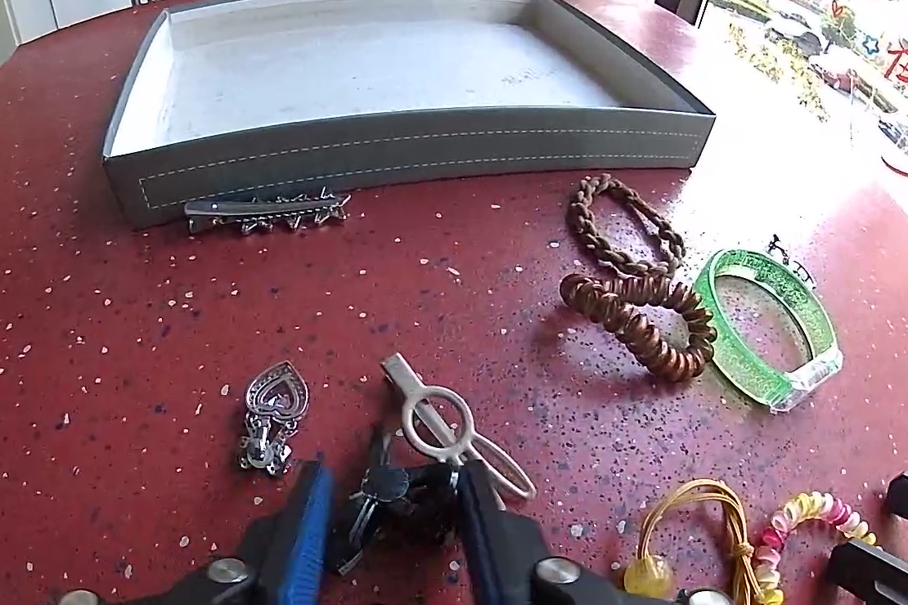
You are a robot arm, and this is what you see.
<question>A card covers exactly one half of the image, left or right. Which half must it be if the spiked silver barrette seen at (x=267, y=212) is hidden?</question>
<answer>left</answer>
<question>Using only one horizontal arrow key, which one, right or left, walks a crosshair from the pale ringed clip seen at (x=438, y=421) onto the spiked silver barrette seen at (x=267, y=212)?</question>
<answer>left</answer>
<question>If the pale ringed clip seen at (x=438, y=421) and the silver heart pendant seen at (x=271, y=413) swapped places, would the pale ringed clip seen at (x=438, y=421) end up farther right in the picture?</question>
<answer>no</answer>
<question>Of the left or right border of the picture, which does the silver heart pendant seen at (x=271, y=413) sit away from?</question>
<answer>right</answer>
